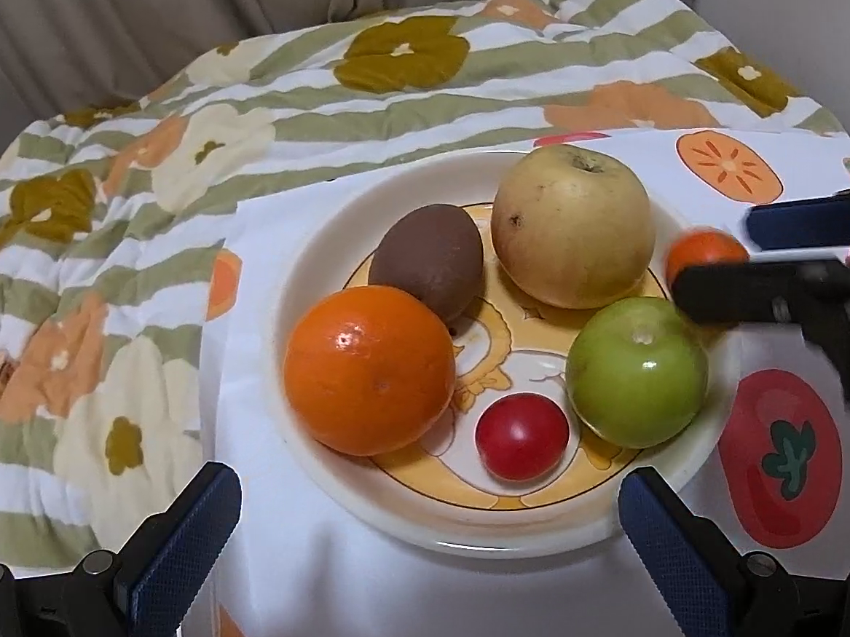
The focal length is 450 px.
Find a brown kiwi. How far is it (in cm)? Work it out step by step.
Location: (427, 262)
Edges: (387, 232), (484, 282)
Span in pixels = sqrt((484 - 387)^2 + (282 - 232)^2) = 109 px
Real span: about 4.7 cm
Depth = focal length * real span / span in pixels = 450 * 4.7 / 109 = 19.4 cm
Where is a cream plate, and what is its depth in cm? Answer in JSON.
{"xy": [327, 236], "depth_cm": 21.1}
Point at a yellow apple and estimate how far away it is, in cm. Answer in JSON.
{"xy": [572, 228], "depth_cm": 15.5}
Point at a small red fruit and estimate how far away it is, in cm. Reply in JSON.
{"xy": [521, 437], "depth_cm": 14.5}
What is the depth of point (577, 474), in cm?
15.8
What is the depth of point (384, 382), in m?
0.14
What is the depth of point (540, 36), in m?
0.67
